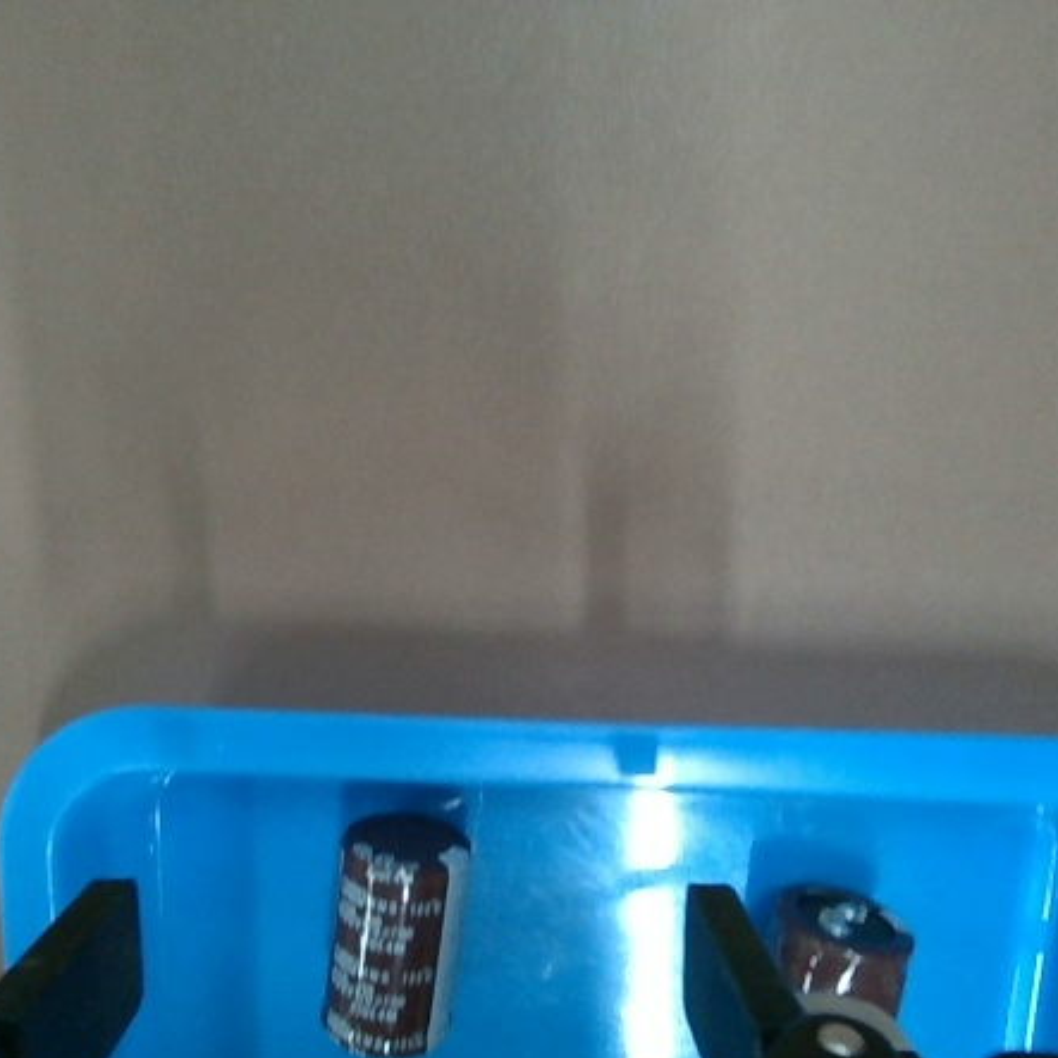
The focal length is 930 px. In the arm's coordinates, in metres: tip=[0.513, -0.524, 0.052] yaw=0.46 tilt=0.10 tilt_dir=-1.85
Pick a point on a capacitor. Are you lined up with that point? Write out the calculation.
Capacitor: at (402, 889)
Spot straight below the gripper: (433, 848)
Offset right in the image ≈ -0.006 m
Offset up in the image ≈ -0.006 m
Image right, in the arm's axes = (cos(yaw), sin(yaw)) = (cos(0.46), sin(0.46)) = (0.896, 0.444)
Image up, in the arm's axes = (-sin(yaw), cos(yaw)) = (-0.444, 0.896)
Move = offset right × image right + offset up × image up = -0.006 × (0.896, 0.444) + (-0.006) × (-0.444, 0.896) = (-0.003, -0.008) m
New position = tip + move = (0.513, -0.524) + (-0.003, -0.008) = (0.510, -0.532) m
Length of the move = √((-0.003)² + (-0.008)²) = 0.009 m
Lined up (within 0.02 m)? 0.009 < 0.02, so yes
